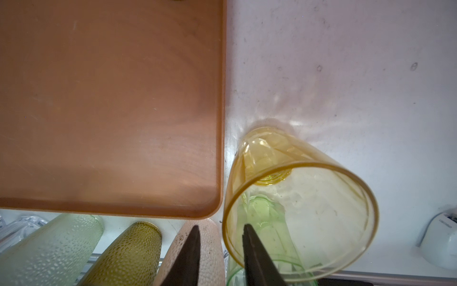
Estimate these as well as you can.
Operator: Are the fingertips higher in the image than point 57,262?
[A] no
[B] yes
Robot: B
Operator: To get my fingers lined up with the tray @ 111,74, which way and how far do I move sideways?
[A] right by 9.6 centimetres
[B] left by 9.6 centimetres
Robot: B
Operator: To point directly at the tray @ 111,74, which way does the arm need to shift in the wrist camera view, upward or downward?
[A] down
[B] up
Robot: B
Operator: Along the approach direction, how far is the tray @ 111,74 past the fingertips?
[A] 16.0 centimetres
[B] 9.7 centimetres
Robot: B
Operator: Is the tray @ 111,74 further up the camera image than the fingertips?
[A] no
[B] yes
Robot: B
